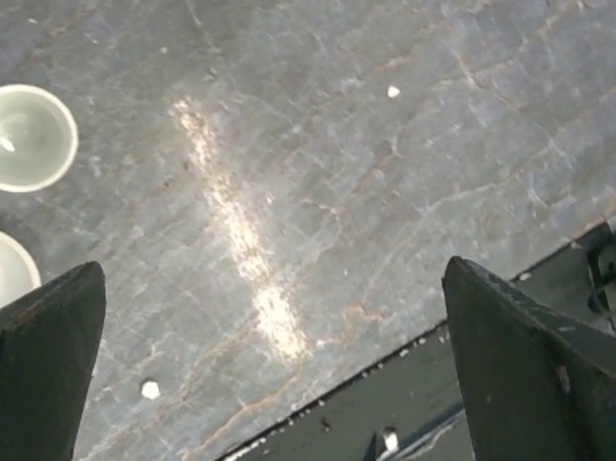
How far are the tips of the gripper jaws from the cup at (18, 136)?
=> 0.192 meters.
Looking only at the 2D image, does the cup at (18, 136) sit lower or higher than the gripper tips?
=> Higher.
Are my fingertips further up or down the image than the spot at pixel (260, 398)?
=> Up.
